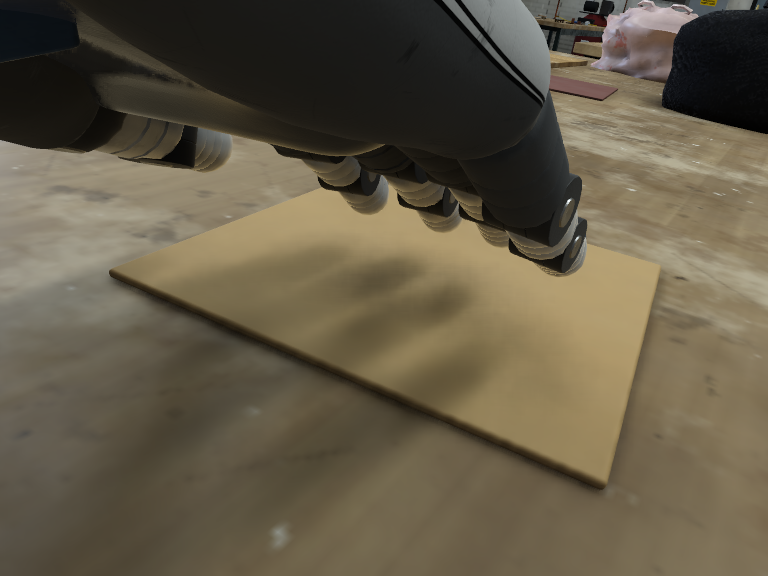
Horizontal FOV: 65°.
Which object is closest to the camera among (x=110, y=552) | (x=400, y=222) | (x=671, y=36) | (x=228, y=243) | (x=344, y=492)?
(x=110, y=552)

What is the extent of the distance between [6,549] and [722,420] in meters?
0.221

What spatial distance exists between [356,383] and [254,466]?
50 millimetres

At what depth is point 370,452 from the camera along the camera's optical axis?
176 mm

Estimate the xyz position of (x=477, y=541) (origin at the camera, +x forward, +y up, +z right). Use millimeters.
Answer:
(153, -64, 24)

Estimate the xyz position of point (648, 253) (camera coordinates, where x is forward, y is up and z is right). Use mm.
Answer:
(362, 21, 158)

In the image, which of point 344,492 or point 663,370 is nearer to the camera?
point 344,492

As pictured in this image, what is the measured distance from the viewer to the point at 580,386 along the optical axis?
0.708 feet

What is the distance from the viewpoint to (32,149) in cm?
37.2

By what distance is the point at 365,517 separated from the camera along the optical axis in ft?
0.508

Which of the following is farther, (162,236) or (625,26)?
(625,26)

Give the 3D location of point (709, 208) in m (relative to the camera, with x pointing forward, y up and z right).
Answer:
(0.474, 0.062, 0.255)

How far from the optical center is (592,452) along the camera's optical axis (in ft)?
0.605

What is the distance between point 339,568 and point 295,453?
0.039m

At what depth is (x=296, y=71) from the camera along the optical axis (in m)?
0.061

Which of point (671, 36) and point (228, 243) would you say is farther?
point (671, 36)

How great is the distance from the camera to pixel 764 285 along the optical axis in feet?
1.122

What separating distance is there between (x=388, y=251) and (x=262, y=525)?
172 mm

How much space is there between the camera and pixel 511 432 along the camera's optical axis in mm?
187

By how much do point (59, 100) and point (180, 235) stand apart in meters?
0.177

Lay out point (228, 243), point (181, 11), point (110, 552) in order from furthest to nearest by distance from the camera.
1. point (228, 243)
2. point (110, 552)
3. point (181, 11)

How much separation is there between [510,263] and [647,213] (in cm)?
18.6

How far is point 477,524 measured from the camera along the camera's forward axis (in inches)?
6.22
